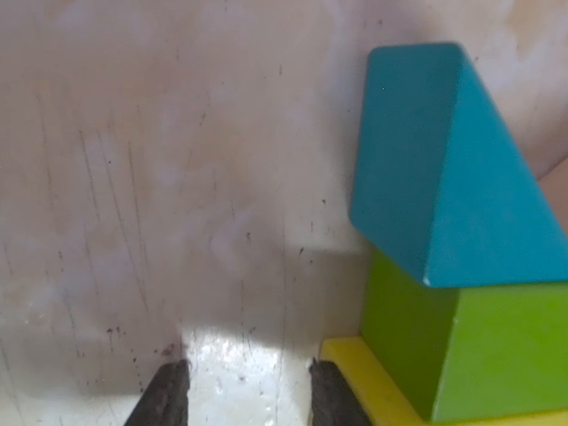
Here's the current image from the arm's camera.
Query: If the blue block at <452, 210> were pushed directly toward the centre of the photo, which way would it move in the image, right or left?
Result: left
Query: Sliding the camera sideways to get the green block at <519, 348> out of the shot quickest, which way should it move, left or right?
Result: left
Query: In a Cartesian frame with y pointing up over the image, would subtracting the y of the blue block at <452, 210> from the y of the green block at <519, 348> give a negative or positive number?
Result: negative
